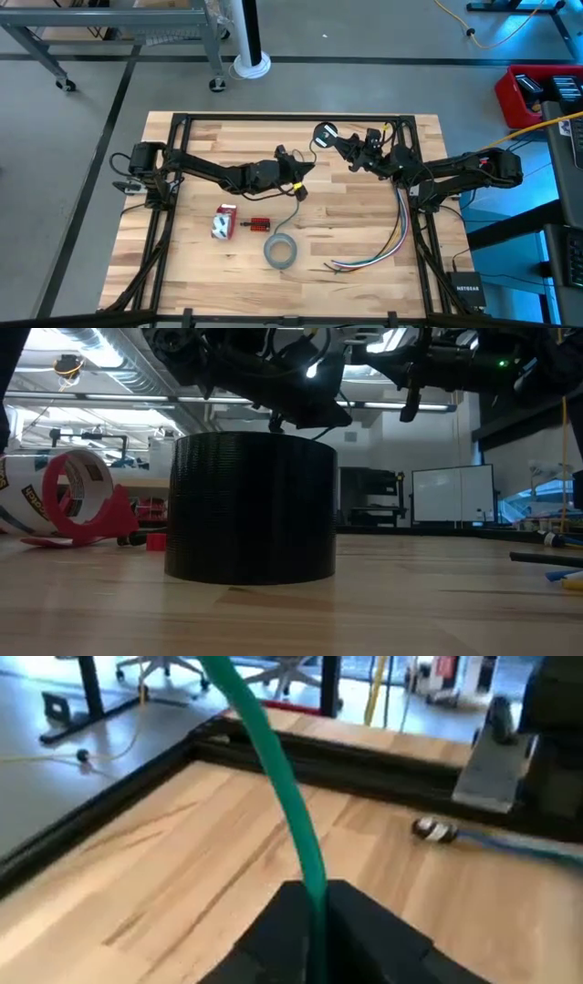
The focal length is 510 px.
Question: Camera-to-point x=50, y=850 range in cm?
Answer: 41 cm

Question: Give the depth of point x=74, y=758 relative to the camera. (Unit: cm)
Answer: 246 cm

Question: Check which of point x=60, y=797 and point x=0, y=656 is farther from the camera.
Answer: point x=0, y=656

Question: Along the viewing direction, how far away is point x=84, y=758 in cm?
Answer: 244 cm

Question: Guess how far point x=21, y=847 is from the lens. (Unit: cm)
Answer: 40 cm

